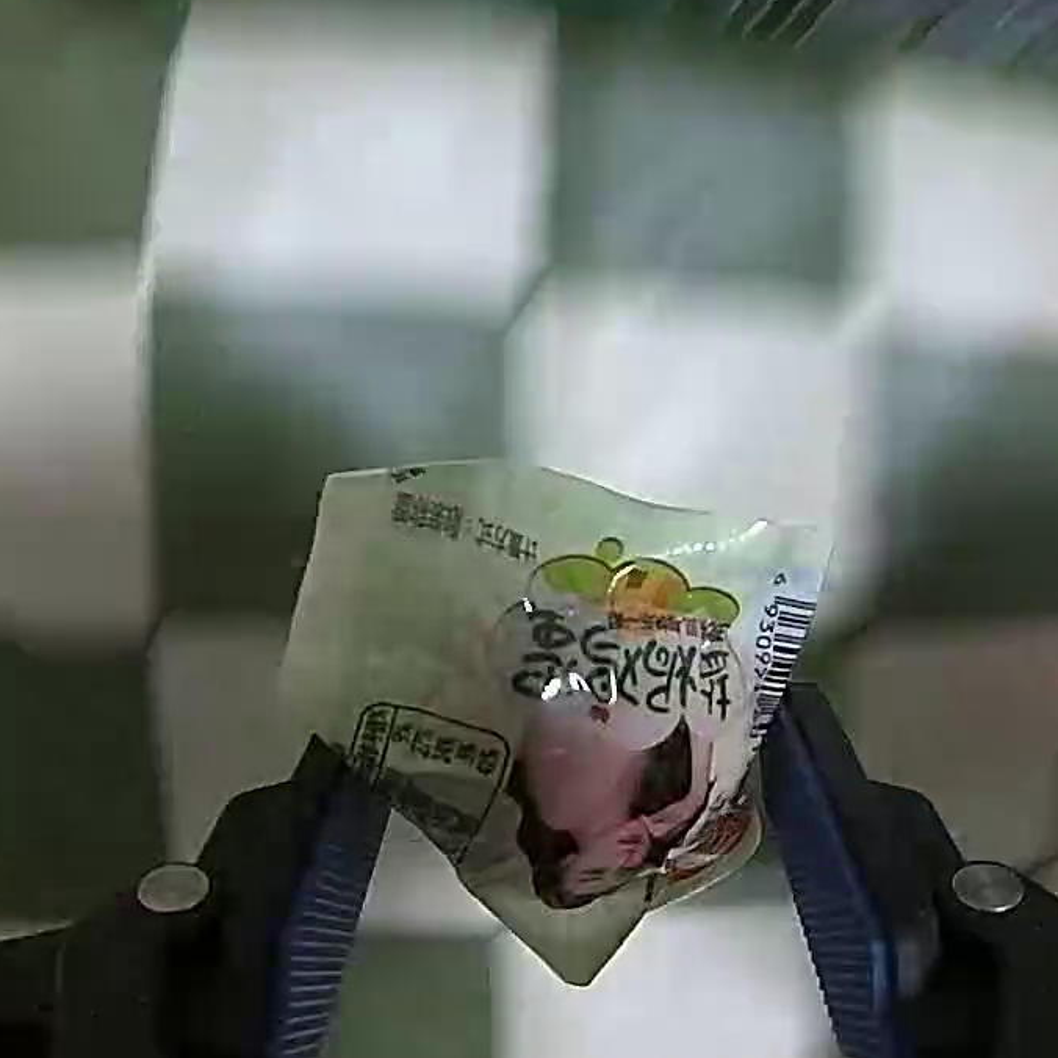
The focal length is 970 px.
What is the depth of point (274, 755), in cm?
18.5
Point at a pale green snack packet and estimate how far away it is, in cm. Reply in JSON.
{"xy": [553, 664], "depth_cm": 10.0}
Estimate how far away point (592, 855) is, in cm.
9.8
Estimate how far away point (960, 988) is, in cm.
6.9
